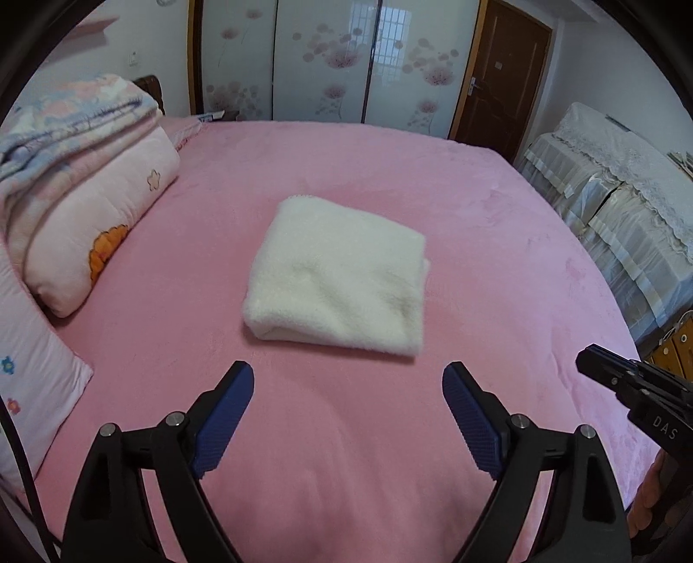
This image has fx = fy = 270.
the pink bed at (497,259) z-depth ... 56.4 cm
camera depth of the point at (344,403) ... 33.5 cm
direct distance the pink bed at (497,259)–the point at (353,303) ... 41.2 cm
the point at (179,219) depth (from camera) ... 55.4 cm
